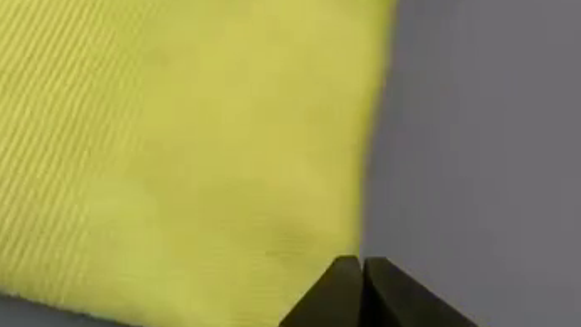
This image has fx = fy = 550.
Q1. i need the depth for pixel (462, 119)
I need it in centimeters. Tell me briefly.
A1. Its depth is about 23.3 centimeters.

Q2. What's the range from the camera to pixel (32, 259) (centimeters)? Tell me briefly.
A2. 12.8 centimeters from the camera.

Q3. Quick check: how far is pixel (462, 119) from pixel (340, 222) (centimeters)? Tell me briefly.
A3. Around 9.2 centimeters, point to point.

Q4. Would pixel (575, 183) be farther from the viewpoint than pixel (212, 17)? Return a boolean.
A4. true

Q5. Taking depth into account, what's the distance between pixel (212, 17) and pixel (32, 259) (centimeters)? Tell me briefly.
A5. They're about 9.1 centimeters apart.

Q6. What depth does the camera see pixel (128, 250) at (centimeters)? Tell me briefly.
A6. Maybe 13.9 centimeters.

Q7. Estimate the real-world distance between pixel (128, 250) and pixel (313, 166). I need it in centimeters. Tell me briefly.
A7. approx 6.4 centimeters

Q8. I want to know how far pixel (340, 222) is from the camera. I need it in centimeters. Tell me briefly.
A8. Its depth is about 17.3 centimeters.

